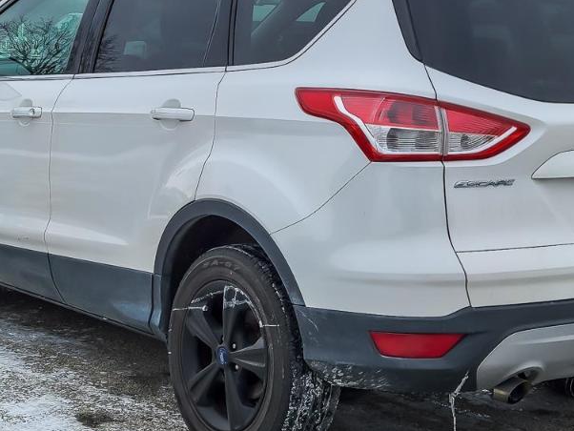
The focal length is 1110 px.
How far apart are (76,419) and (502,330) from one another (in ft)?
5.60

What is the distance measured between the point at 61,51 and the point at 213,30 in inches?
37.7

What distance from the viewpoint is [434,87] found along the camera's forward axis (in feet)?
10.4

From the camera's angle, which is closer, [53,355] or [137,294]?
[137,294]

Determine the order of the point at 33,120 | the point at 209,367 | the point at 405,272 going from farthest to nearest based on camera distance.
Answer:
the point at 33,120 > the point at 209,367 > the point at 405,272

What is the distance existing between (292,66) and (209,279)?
0.75 metres

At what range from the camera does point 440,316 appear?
3.16 metres

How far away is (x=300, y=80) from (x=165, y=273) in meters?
0.91

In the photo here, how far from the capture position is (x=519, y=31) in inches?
133

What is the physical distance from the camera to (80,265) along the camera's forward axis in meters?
4.30

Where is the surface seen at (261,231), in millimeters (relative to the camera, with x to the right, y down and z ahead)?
(-78, 48, 3429)

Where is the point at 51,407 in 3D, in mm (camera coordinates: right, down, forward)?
(-879, 718, 4214)

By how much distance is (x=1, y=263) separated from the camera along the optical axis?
4.81 meters

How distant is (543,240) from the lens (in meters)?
3.24

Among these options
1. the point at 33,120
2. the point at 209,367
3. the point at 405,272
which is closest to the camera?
the point at 405,272

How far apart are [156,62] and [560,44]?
148 centimetres

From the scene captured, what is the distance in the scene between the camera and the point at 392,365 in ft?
10.7

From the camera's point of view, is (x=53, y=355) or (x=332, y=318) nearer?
(x=332, y=318)

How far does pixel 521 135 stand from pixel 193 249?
4.23 feet

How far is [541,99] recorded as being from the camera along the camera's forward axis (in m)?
3.28

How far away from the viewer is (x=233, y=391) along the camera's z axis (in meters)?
3.66

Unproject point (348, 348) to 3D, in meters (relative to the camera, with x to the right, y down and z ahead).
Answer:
(0.18, 0.39, 3.28)

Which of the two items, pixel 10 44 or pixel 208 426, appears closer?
pixel 208 426
